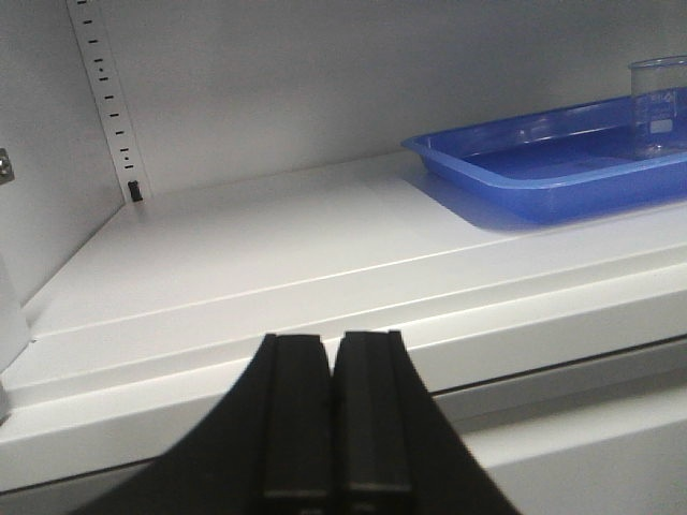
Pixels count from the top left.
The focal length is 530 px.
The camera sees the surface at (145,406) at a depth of 226 mm.
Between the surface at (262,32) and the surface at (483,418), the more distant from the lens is the surface at (262,32).
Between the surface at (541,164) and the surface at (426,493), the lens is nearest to the surface at (426,493).
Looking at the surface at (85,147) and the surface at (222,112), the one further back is the surface at (222,112).
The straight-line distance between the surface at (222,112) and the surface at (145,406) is 447 mm.
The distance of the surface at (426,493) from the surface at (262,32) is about 598 mm.
